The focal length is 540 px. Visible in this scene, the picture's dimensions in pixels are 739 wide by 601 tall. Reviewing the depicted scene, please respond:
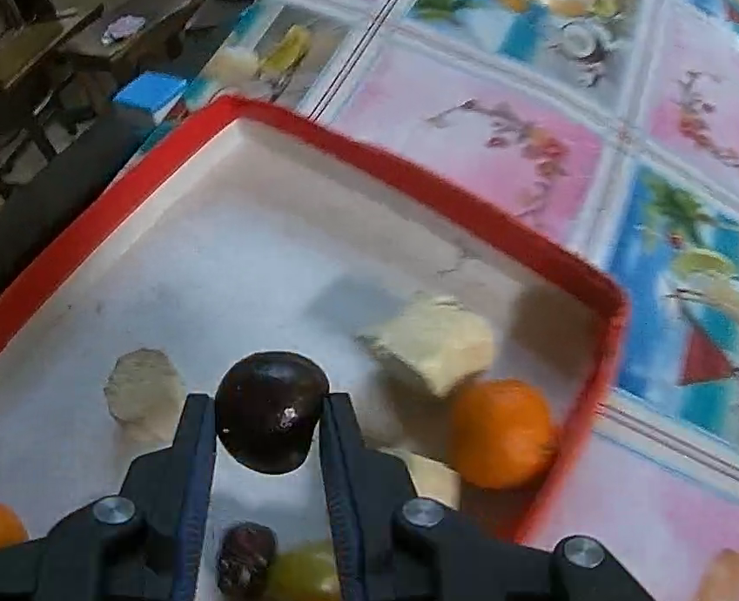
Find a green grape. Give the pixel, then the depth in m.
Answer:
(305, 572), 0.133 m

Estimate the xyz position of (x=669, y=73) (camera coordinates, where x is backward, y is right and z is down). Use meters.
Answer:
(-0.248, 0.175, -0.121)

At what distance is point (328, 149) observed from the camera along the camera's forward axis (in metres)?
0.210

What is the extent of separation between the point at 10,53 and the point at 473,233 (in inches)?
54.16

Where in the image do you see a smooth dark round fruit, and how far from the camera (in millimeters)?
(271, 411), 107 millimeters

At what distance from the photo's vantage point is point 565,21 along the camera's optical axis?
254mm

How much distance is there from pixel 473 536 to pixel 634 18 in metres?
0.306

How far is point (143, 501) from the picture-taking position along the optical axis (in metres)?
0.077

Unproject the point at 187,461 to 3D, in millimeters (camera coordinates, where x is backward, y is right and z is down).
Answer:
(-88, -31, 29)

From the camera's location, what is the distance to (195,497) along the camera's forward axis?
0.271ft

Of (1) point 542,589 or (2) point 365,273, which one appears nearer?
(1) point 542,589

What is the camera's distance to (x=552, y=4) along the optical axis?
25.8 centimetres

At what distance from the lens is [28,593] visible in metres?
0.055

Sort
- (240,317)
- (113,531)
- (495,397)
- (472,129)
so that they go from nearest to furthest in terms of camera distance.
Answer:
(113,531)
(495,397)
(240,317)
(472,129)

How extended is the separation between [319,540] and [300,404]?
2.34 inches

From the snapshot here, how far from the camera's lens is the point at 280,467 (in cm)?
11.2

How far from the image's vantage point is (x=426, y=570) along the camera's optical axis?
0.238 feet

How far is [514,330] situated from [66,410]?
16.7 cm

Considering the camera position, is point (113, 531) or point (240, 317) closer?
point (113, 531)
